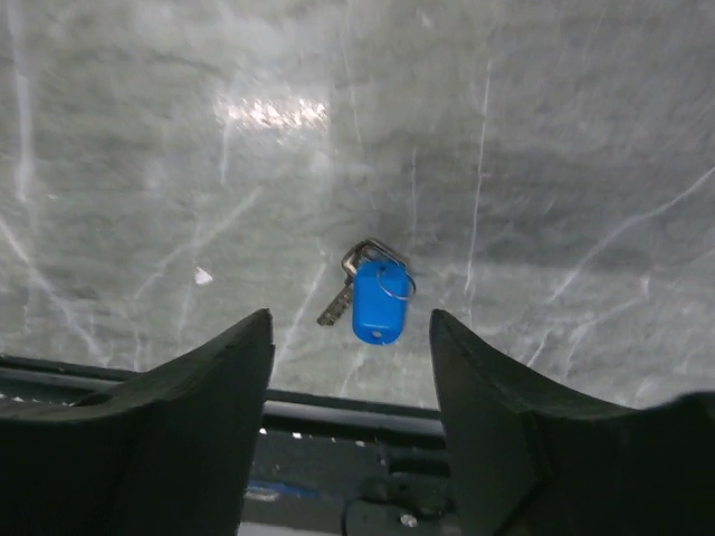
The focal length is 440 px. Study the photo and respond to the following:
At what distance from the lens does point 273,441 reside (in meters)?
0.262

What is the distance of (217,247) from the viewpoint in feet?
0.613

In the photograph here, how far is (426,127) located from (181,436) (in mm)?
116

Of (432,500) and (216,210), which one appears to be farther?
(432,500)

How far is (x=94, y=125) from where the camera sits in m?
0.162

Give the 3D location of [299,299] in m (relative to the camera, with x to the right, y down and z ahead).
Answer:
(-0.029, 0.015, 0.197)

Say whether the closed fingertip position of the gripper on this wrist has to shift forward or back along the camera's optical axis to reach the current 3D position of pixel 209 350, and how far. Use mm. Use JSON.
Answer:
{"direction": "back", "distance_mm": 43}

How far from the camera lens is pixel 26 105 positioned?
16.1cm

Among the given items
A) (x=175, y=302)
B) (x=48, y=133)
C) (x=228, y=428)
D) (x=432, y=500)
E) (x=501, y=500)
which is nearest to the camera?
(x=501, y=500)

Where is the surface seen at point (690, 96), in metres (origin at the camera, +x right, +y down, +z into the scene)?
(0.098, -0.051, 0.131)

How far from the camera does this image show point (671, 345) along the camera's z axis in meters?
0.185

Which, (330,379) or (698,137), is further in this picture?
(330,379)

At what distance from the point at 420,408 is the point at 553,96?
162 millimetres

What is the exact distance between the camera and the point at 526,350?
0.645 feet

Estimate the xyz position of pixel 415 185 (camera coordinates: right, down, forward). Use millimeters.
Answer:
(18, -29, 159)

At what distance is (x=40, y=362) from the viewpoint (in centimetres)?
25.2

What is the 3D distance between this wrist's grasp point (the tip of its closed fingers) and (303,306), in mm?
55

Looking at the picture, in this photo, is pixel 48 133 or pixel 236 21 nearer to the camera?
pixel 236 21

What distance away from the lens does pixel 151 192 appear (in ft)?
0.575

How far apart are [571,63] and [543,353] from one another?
0.122 metres

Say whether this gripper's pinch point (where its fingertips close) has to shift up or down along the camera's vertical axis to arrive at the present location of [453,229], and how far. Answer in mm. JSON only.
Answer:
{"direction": "up", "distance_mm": 32}

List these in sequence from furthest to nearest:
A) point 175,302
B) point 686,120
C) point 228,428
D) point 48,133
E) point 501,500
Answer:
1. point 175,302
2. point 48,133
3. point 686,120
4. point 228,428
5. point 501,500

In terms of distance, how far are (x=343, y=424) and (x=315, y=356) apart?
0.059 metres

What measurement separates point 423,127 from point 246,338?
0.089 m

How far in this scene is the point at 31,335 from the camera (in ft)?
0.781

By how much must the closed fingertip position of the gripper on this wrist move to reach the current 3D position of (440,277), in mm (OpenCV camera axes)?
(36, -14, 31)

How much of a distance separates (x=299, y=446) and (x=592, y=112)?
22.7 cm
